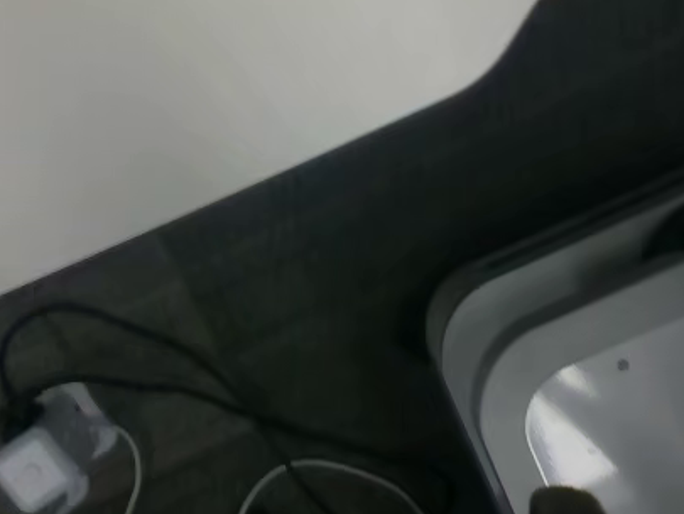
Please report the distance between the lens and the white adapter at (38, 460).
About 1.1 m.
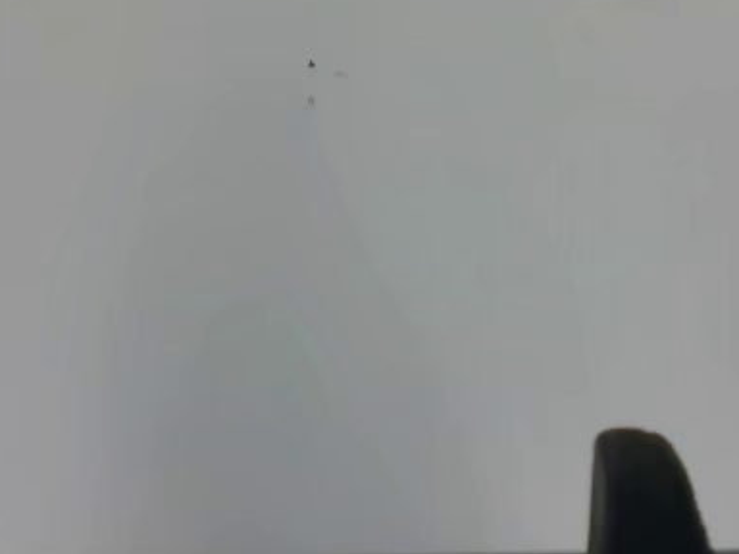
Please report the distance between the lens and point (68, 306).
About 0.5 m.
